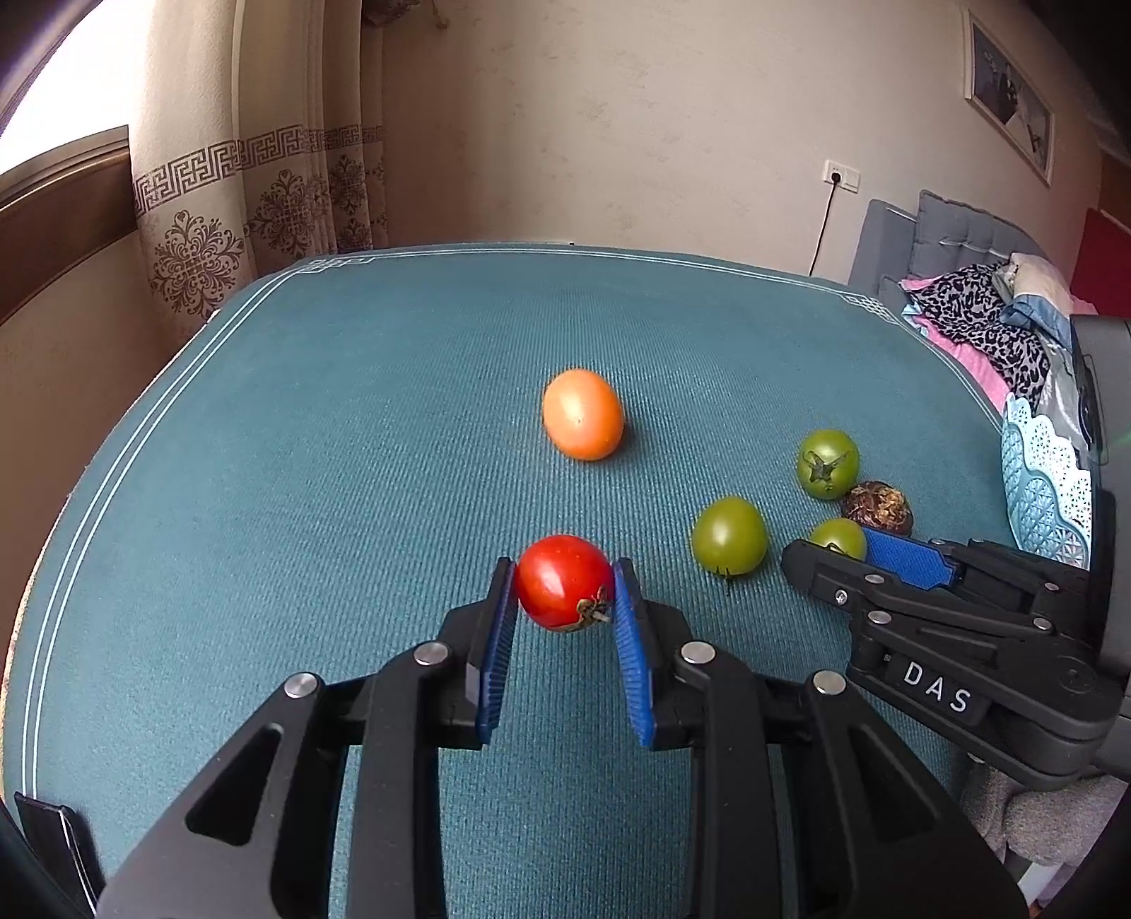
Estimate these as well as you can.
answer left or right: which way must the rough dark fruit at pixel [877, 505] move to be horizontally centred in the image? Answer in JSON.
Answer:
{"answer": "left"}
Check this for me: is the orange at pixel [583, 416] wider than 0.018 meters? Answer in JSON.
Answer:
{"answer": true}
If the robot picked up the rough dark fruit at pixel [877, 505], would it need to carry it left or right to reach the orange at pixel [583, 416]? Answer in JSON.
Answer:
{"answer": "left"}
